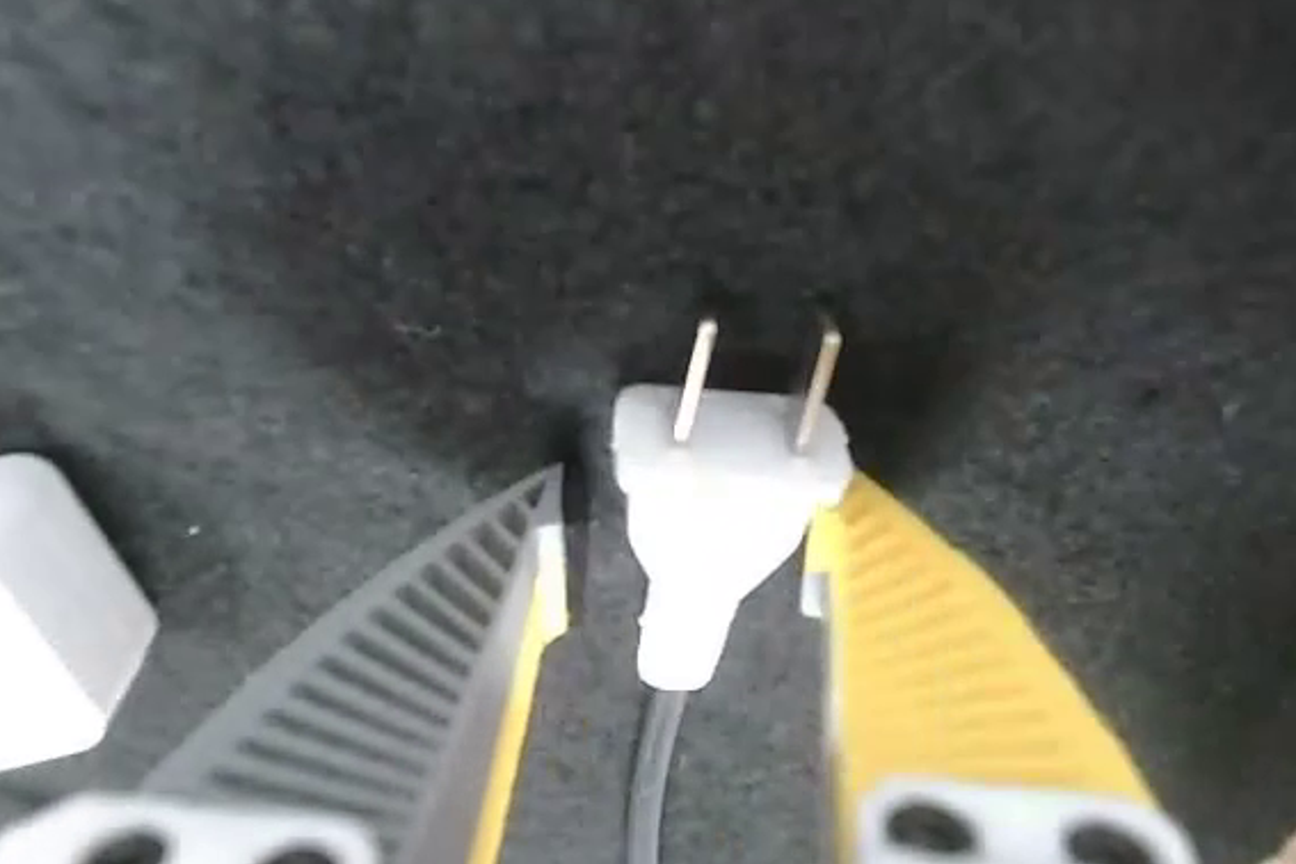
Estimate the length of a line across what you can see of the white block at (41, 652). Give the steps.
Actual size: about 4.1 cm
Edge pixels: (41, 458), (41, 762)
Size in the image = 762 - 458 = 304 px
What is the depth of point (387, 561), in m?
0.143
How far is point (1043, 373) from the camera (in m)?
0.129
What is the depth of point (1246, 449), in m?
0.136
